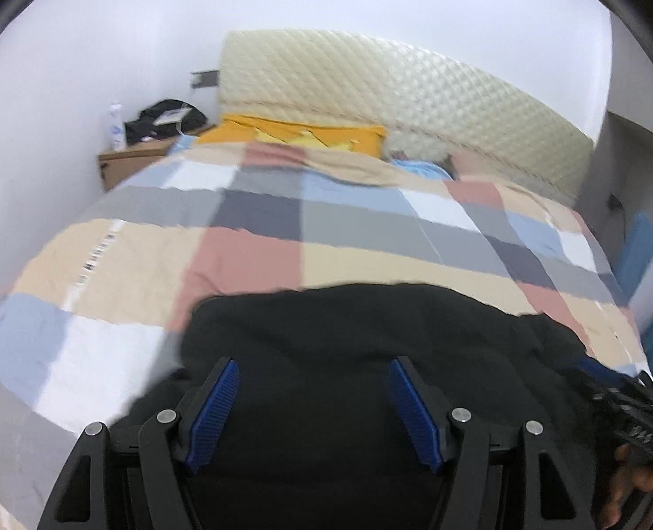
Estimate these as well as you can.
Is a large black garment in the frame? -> yes
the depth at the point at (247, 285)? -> 357 millimeters
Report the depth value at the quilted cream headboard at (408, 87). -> 838 millimeters
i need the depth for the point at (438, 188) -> 752 millimeters
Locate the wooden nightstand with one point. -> (129, 158)
